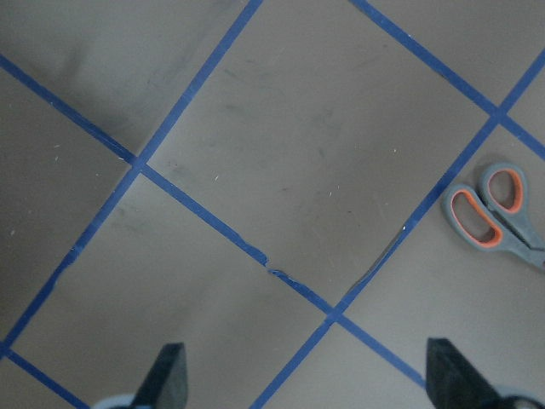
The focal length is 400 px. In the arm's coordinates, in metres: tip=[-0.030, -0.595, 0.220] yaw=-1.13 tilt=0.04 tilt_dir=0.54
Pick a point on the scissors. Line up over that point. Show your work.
Scissors: pixel (515, 236)
Where the gripper would land: (289, 252)
Error right in the picture ~ 0.206 m
Error up in the picture ~ 0.013 m
Picture right, in the arm's axes = (cos(yaw), sin(yaw)) = (cos(-1.13), sin(-1.13)) = (0.427, -0.904)
Picture up, in the arm's axes = (-sin(yaw), cos(yaw)) = (0.904, 0.427)
Move = error right * picture right + error up * picture up = 0.206 * (0.427, -0.904) + 0.013 * (0.904, 0.427) = (0.100, -0.181) m
Target = tip + move = (-0.030, -0.595) + (0.100, -0.181) = (0.070, -0.776) m
Length of the move = sqrt(0.100**2 + (-0.181)**2) = 0.207 m
Lined up already (within 0.02 m)? 0.207 >= 0.02, so no
